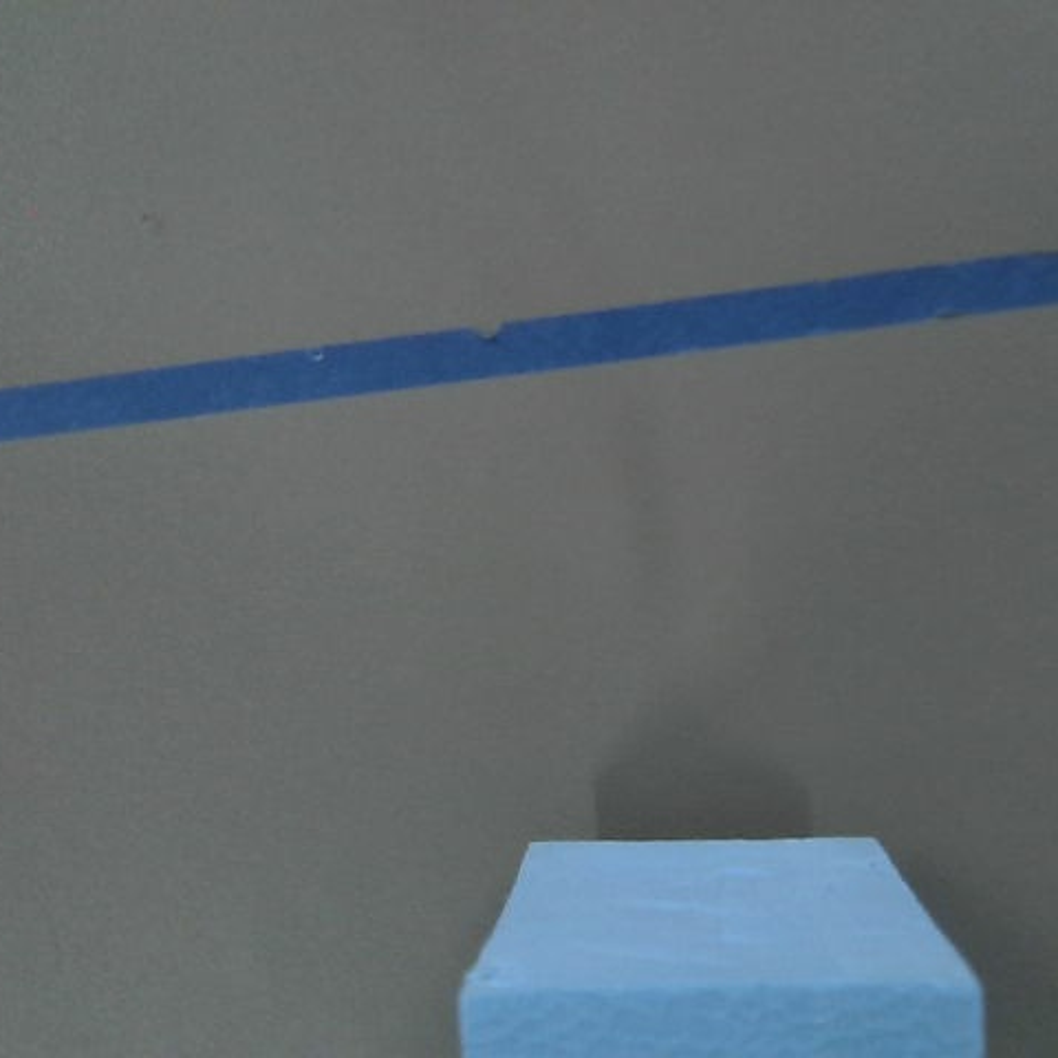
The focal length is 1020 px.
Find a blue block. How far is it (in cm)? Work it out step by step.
Position in the image: (629, 948)
Edges: (486, 947), (953, 947)
Span in pixels = 953 − 486 = 467 px
True span ≈ 5.8 cm
Distance from the camera = focal length × true span / span in pixels = 1020 × 5.8 / 467 = 12.7 cm
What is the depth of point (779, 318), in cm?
19.3
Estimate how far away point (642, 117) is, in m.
0.194
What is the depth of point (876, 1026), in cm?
11.7
